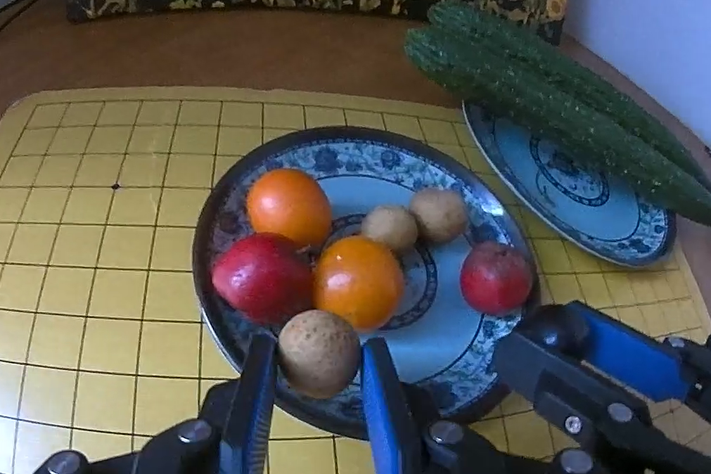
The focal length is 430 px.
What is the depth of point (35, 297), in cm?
15.0
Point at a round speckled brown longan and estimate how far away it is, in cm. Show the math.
Pixel: (318, 353)
Endpoints: (318, 310), (318, 399)
Size in pixels = 399 - 310 = 89 px
Physical size ≈ 2.4 cm
Depth = focal length · physical size / size in pixels = 430 · 2.4 / 89 = 11.6 cm
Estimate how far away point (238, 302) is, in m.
0.136
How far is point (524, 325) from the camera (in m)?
0.121
